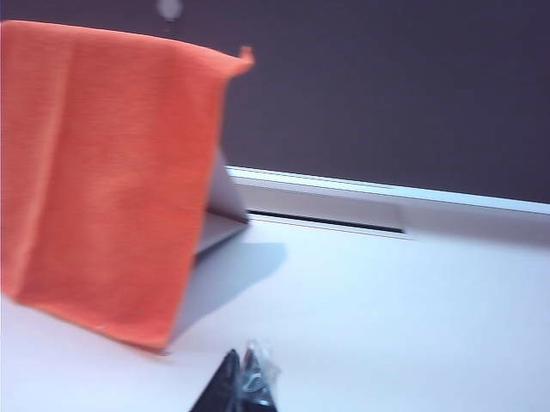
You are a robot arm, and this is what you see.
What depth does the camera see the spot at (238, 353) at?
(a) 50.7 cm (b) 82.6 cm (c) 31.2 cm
(c)

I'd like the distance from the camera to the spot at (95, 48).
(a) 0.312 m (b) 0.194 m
(a)

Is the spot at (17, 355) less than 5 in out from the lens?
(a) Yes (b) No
(b)

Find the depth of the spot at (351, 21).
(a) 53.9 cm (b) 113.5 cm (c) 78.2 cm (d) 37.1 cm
(a)

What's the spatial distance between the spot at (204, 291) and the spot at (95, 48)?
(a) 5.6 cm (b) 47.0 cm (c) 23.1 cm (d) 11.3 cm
(c)

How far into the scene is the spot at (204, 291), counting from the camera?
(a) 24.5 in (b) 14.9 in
(b)

